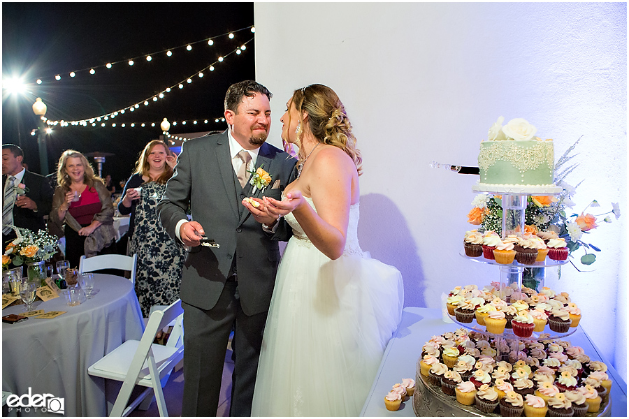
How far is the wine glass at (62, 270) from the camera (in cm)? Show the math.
Endpoints: (65, 260), (65, 280)
Actual size ~ 14.1 cm
Apparent size = 280 - 260 = 20 px
Focal length ~ 400 px
Distance from the camera = focal length * actual size / apparent size = 400 * 14.1 / 20 = 282.0 cm
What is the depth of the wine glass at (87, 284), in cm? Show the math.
Endpoints: (86, 273), (88, 298)
Actual size ~ 17.7 cm
Apparent size = sqrt((88 - 86)**2 + (298 - 273)**2) = 25 px
Distance from the camera = focal length * actual size / apparent size = 400 * 17.7 / 25 = 283.2 cm
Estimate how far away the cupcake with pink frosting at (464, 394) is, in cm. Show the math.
Endpoints: (467, 381), (467, 405)
Actual size ~ 8.0 cm
Apparent size = 405 - 381 = 24 px
Distance from the camera = focal length * actual size / apparent size = 400 * 8.0 / 24 = 133.3 cm
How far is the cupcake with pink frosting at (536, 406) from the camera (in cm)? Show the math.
Endpoints: (523, 406), (547, 406)
Actual size ~ 7.3 cm
Apparent size = 547 - 523 = 24 px
Distance from the camera = focal length * actual size / apparent size = 400 * 7.3 / 24 = 121.7 cm
